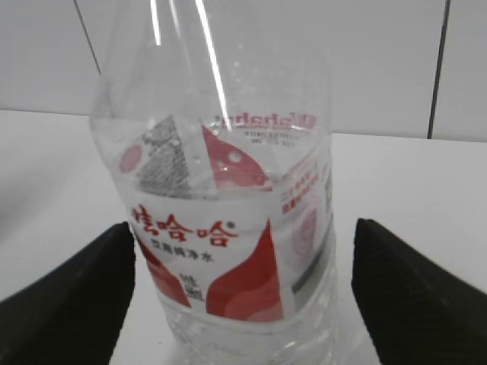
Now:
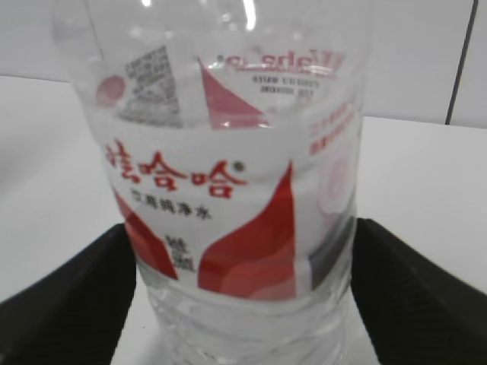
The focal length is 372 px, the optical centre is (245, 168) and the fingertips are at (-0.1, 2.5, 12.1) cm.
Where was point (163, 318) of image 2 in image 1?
[180, 337]
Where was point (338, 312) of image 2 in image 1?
[326, 324]
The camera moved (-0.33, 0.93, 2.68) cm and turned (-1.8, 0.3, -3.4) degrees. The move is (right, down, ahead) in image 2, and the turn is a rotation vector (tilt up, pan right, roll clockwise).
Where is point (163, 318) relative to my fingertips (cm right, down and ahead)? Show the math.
Match in image 1: (180, 337)
Lens distortion: small
Without the rotation = (180, 337) rotated by (1.8, -0.3, 3.4) degrees = (169, 319)
Parallax in x = 169 - 163 = 6 px, too small to triangulate
Depth ≈ 11.7 cm
Right of the camera = (x - centre x) × depth / focal length = (163 - 245) × 11.7 / 372 = -2.6 cm
Down from the camera = (y - centre y) × depth / focal length = (318 - 168) × 11.7 / 372 = 4.7 cm
Offset = (right, down, depth) - fingertips = (-2.6, 4.7, 11.7) - (-0.1, 2.5, 12.1) = (-2.5, 2.2, -0.4) cm
Between the fingers? maybe
